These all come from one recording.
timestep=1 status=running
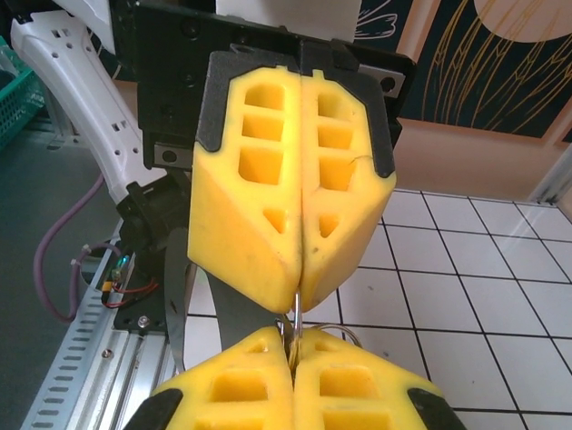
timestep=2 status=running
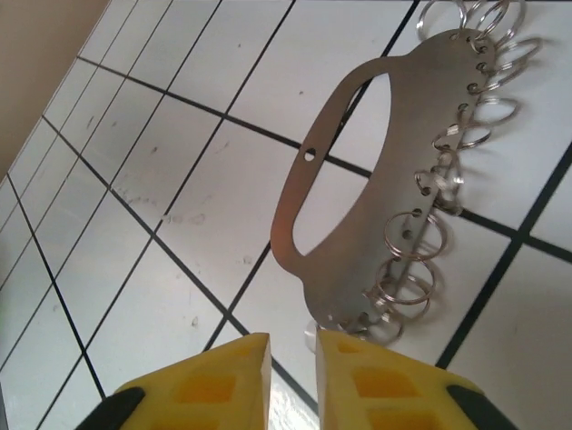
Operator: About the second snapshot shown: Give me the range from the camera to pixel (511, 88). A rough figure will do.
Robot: Approximately 149 mm.
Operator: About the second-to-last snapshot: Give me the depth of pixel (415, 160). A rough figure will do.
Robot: Approximately 746 mm.
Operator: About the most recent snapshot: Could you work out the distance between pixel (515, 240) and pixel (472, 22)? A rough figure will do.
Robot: Approximately 108 mm.
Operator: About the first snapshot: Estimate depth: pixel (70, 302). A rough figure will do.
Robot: Approximately 418 mm.
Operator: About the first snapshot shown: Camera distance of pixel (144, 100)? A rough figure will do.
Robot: Approximately 126 mm.
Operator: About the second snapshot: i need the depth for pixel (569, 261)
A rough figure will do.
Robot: Approximately 119 mm.
